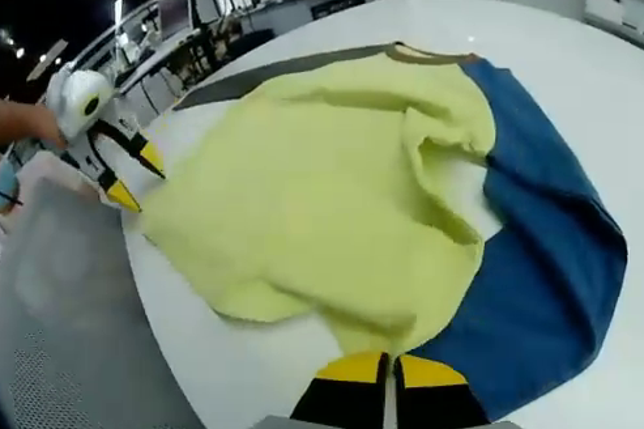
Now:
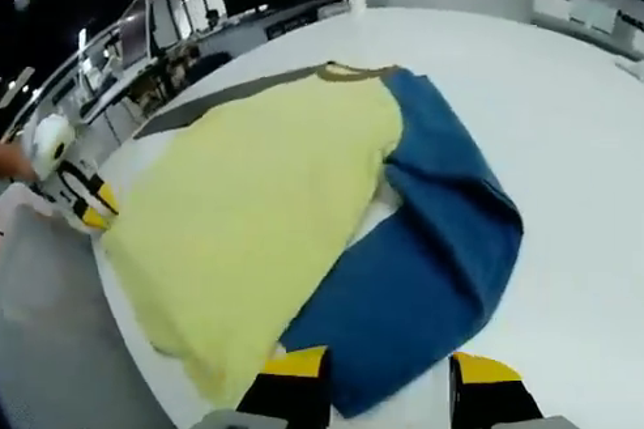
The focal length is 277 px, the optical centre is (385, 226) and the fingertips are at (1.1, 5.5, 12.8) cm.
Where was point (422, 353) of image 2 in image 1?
[532, 383]
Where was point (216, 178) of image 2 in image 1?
[274, 159]
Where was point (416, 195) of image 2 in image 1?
[521, 206]
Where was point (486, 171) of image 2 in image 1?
[590, 189]
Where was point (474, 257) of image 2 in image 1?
[587, 285]
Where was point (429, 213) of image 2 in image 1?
[538, 230]
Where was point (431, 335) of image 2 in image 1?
[542, 366]
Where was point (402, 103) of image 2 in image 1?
[489, 96]
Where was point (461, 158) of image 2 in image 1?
[563, 169]
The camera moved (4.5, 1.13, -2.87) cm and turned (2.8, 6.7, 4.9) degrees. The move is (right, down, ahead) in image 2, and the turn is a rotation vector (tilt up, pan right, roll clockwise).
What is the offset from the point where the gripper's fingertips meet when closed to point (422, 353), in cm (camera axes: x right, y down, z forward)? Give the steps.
Match in image 1: (532, 383)
Lens distortion: too large to triangulate
Estimated depth ≈ 13.6 cm
Right of the camera ≈ 2.0 cm
Down from the camera ≈ 6.8 cm
Offset = (right, down, depth) − fingertips = (2.0, 6.8, 13.6) − (1.1, 5.5, 12.8) = (0.9, 1.3, 0.8) cm
Between the fingers? maybe
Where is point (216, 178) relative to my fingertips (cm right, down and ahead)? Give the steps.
Match in image 1: (274, 159)
Lens distortion: too large to triangulate
Estimated depth ≈ 24.8 cm
Right of the camera ≈ -17.8 cm
Down from the camera ≈ -5.1 cm
Offset = (right, down, depth) − fingertips = (-17.8, -5.1, 24.8) − (1.1, 5.5, 12.8) = (-18.9, -10.6, 12.0) cm
Between the fingers? no
